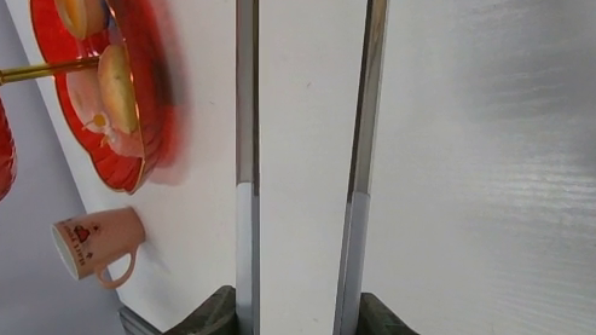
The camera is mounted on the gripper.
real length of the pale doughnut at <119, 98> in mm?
About 61 mm
